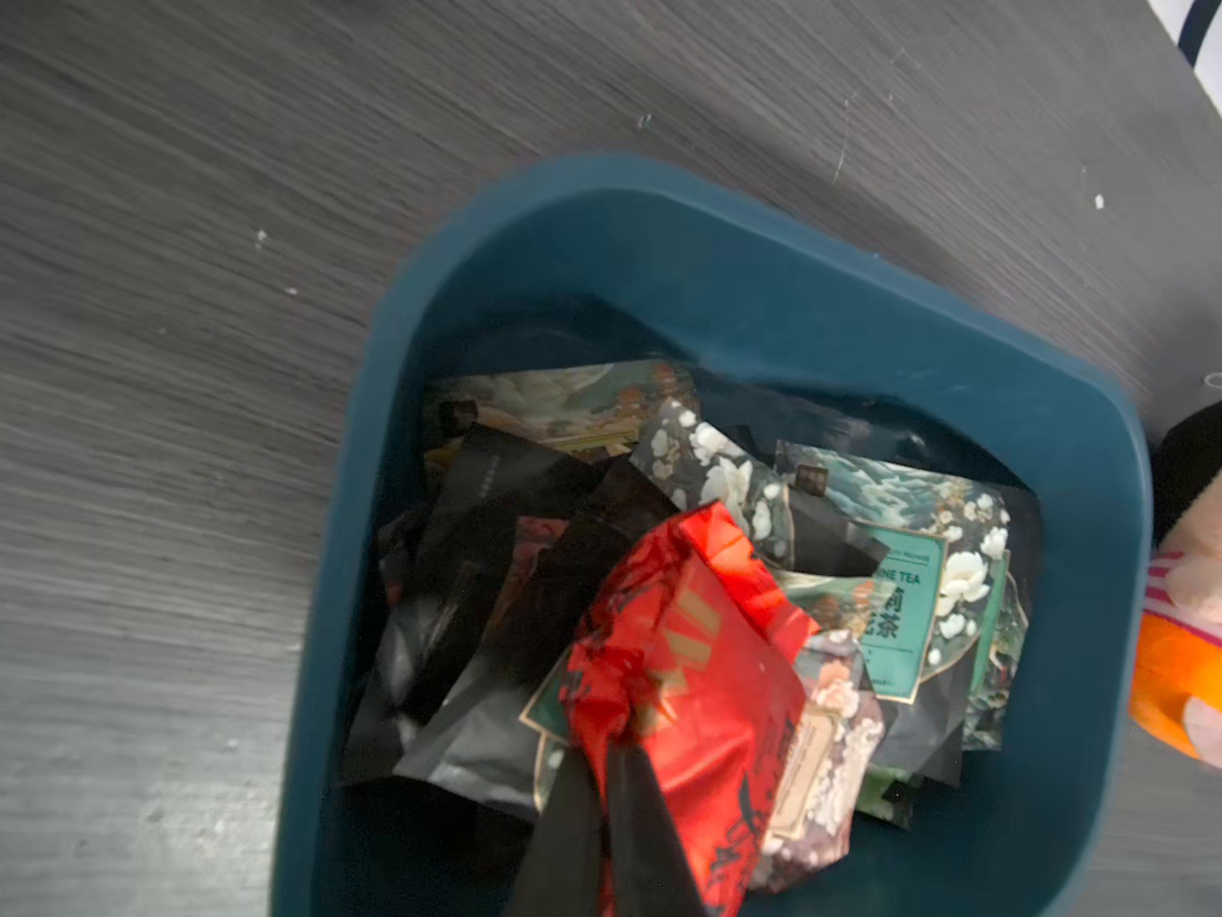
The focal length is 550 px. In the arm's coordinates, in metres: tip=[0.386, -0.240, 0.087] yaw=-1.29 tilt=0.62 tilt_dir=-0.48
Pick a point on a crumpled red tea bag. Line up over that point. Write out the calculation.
Crumpled red tea bag: pixel (696, 662)
Spot straight below the gripper: (557, 744)
Gap right in the picture ≈ 0.014 m
Gap up in the picture ≈ 0.021 m
Picture right, in the arm's axes = (cos(yaw), sin(yaw)) = (cos(-1.29), sin(-1.29)) = (0.277, -0.961)
Picture up, in the arm's axes = (-sin(yaw), cos(yaw)) = (0.961, 0.277)
Move = gap right × picture right + gap up × picture up = 0.014 × (0.277, -0.961) + 0.021 × (0.961, 0.277) = (0.024, -0.008) m
New position = tip + move = (0.386, -0.240) + (0.024, -0.008) = (0.410, -0.248) m
Distance to move = √(0.024² + (-0.008)²) = 0.025 m
Lined up to begin with (within 0.02 m)? 0.025 ≥ 0.02, so no
